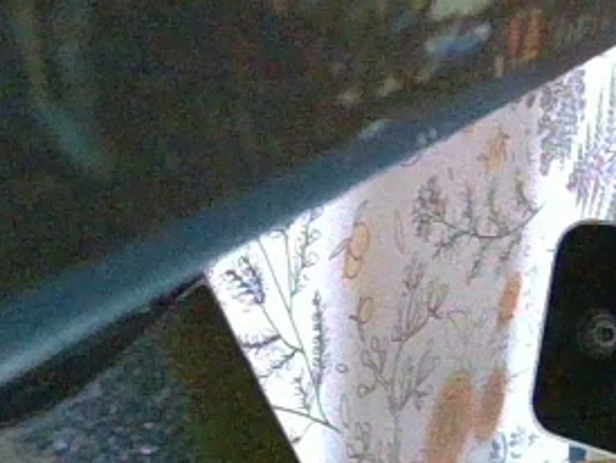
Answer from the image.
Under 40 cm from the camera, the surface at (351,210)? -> Yes.
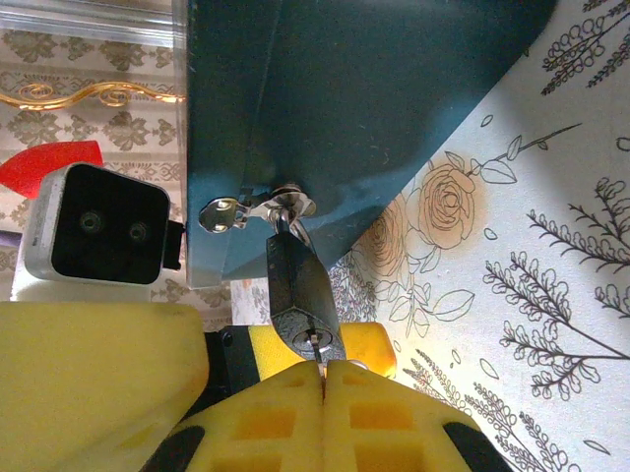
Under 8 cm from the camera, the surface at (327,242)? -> No.
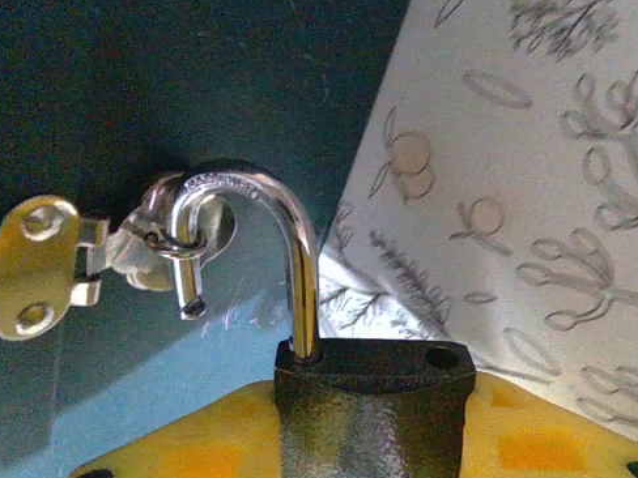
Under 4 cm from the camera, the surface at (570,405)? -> No.
